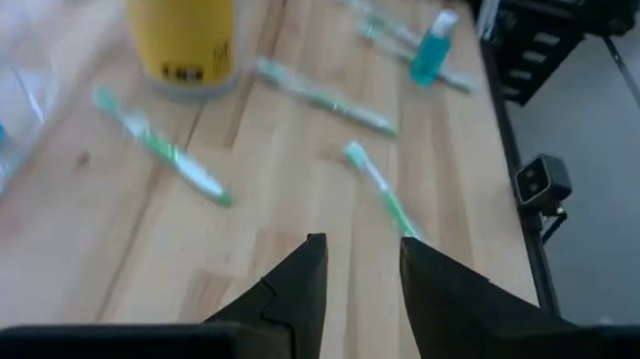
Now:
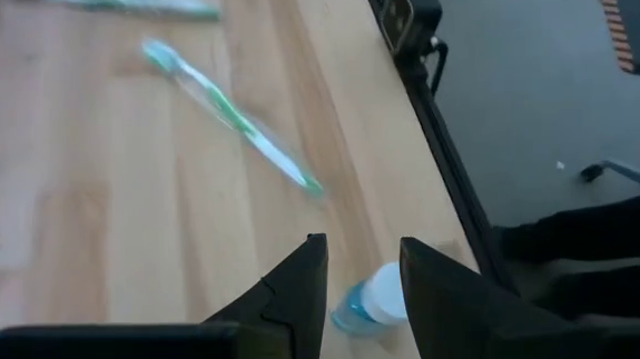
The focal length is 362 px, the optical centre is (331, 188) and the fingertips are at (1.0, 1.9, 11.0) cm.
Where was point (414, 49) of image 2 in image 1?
[537, 207]
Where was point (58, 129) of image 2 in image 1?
[278, 186]
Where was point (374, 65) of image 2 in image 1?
[502, 207]
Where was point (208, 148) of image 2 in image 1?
[376, 233]
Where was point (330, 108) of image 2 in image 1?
[465, 230]
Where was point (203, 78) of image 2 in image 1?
[380, 179]
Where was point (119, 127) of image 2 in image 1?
[318, 198]
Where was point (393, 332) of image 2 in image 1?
out of view
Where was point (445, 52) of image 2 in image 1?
[564, 218]
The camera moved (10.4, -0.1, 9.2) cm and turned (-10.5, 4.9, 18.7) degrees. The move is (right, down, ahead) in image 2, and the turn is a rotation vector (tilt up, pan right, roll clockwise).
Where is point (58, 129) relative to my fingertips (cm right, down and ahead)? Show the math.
Same point in image 1: (278, 186)
Lens distortion: small
With the camera's turn undone = (278, 186) rotated by (10.5, -4.9, -18.7) degrees = (237, 142)
Parallax in x = 237 - 58 = 179 px
Pixels from centre = 237 - 331 = -94 px
Depth = (focal length · move right - pixels from centre · move ahead) / parallax = (362 · 10.4 - (-94) · 9.2) / 179 = (3764.8 - (-864.8)) / 179 = 4629.6 / 179 = 25.9 cm
Right of the camera ≈ -19.9 cm
Down from the camera ≈ -4.2 cm
Offset = (right, down, depth) - fingertips = (-19.9, -4.2, 25.9) - (1.0, 1.9, 11.0) = (-20.9, -6.1, 14.9) cm
Would the fingertips close on that exact spot? no
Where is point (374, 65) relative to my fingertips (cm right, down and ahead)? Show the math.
Same point in image 1: (502, 207)
Lens distortion: small
With the camera's turn undone = (502, 207) rotated by (10.5, -4.9, -18.7) degrees = (455, 92)
Parallax in x = 455 - 374 = 81 px
Pixels from centre = 455 - 331 = 124 px
Depth = (focal length · move right - pixels from centre · move ahead) / parallax = (362 · 10.4 - 124 · 9.2) / 81 = (3764.8 - 1140.8) / 81 = 2624 / 81 = 32.4 cm
Right of the camera = (x - centre x) · depth / focal length = (374 - 331) · 32.4 / 362 = 3.8 cm
Down from the camera = (y - centre y) · depth / focal length = (65 - 188) · 32.4 / 362 = -11.0 cm
Offset = (right, down, depth) - fingertips = (3.8, -11.0, 32.4) - (1.0, 1.9, 11.0) = (2.8, -12.9, 21.4) cm
Would the fingertips close on that exact spot? no
